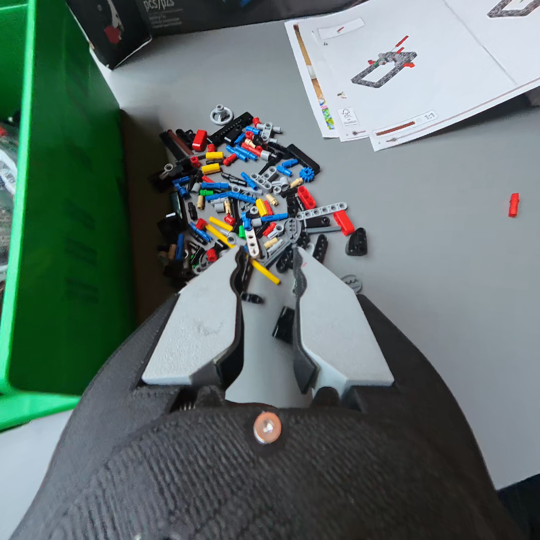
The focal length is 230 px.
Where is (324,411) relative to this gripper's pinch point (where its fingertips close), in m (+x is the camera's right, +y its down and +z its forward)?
(0.013, 0.048, -0.100)

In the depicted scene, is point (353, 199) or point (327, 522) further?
point (353, 199)

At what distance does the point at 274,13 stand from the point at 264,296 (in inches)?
13.73

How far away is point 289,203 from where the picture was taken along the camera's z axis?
20.0 centimetres

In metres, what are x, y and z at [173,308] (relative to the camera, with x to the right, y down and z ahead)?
(-0.037, 0.015, 0.086)

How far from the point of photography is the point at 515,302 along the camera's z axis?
17.8 centimetres

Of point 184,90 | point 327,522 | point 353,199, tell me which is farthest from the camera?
point 184,90

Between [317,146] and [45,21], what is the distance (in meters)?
0.206

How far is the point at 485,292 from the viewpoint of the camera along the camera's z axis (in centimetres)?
18.1

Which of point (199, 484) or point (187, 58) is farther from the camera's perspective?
point (187, 58)

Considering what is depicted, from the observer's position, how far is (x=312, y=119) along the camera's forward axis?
23.6 cm

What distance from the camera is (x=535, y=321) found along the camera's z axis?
17.3 cm

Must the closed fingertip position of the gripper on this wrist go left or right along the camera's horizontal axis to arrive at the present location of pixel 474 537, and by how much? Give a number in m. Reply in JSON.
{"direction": "right", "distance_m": 0.034}

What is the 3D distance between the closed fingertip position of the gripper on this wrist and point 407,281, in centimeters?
11.9

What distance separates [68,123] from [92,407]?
6.65 inches

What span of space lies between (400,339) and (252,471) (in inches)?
2.28

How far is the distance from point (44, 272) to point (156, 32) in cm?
33.9

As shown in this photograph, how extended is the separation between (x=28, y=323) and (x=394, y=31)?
408mm

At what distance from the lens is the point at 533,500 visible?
0.223 meters

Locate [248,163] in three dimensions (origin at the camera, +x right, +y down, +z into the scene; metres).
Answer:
(-0.021, -0.103, 0.221)

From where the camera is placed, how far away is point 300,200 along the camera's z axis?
0.204m

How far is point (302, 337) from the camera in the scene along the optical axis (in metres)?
0.075

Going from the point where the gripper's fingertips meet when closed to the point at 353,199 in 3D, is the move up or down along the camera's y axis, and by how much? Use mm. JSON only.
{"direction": "up", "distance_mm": 49}

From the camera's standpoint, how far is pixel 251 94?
248mm

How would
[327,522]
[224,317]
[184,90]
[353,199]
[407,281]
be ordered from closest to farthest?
[327,522] < [224,317] < [407,281] < [353,199] < [184,90]

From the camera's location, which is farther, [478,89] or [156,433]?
[478,89]

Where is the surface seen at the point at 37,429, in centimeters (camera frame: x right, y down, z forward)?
(-16.2, 11.1, 15.8)
